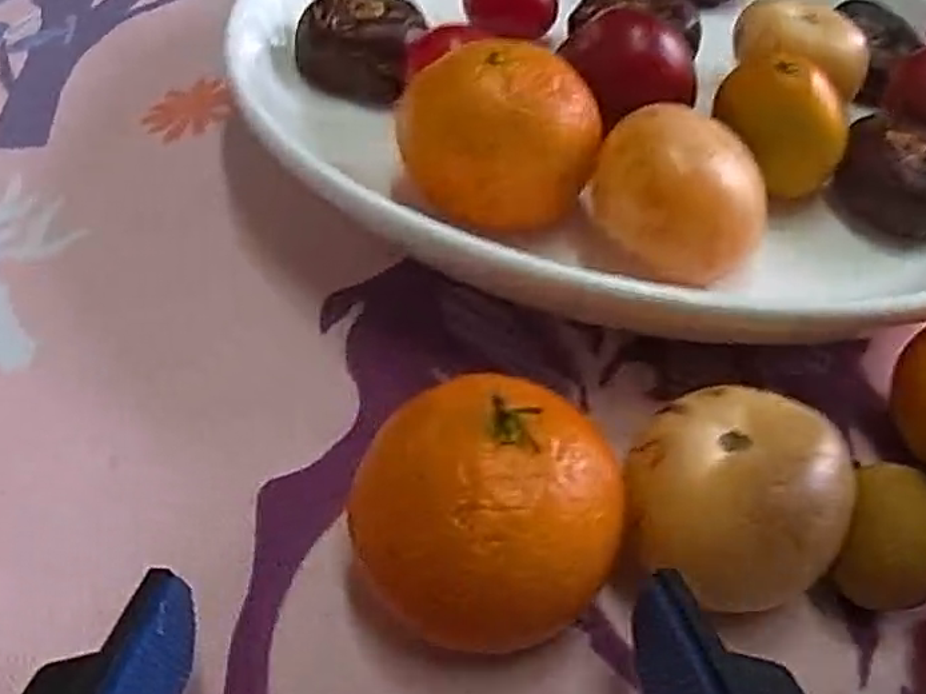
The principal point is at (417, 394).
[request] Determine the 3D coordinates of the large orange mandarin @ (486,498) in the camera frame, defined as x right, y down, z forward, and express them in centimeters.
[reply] (1.1, 1.7, 11.7)
